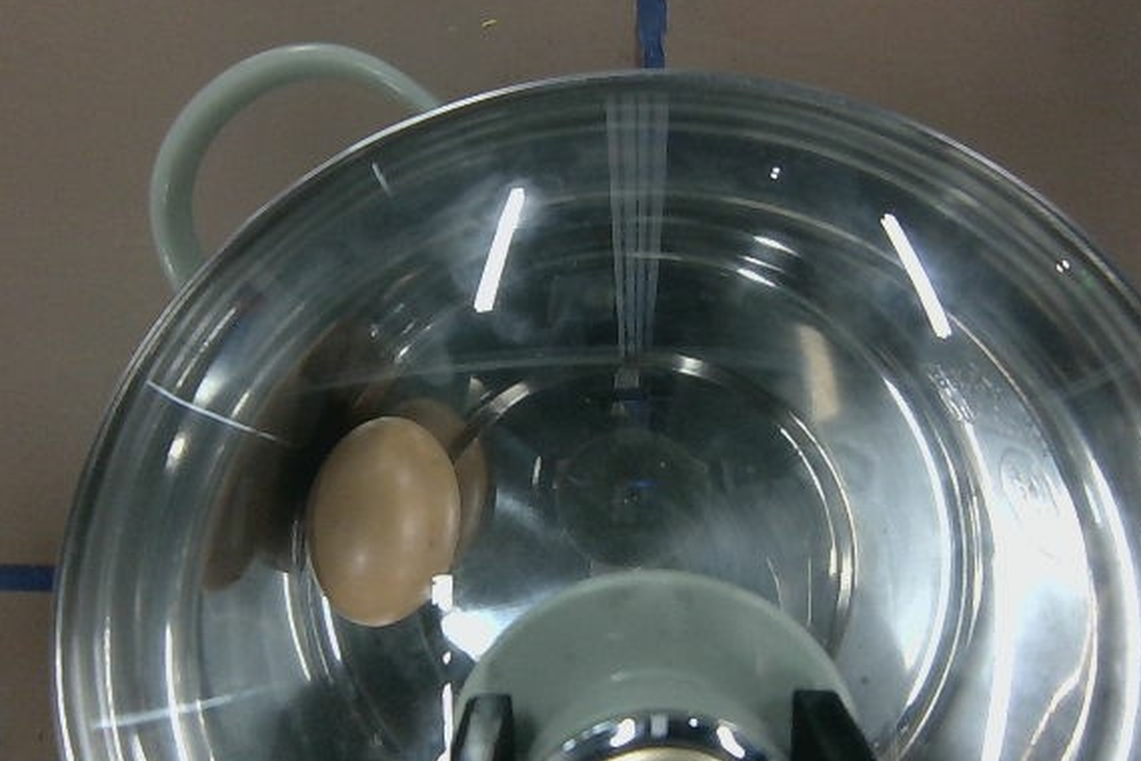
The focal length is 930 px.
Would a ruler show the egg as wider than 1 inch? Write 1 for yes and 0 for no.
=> 1
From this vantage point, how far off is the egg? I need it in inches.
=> 9.7 inches
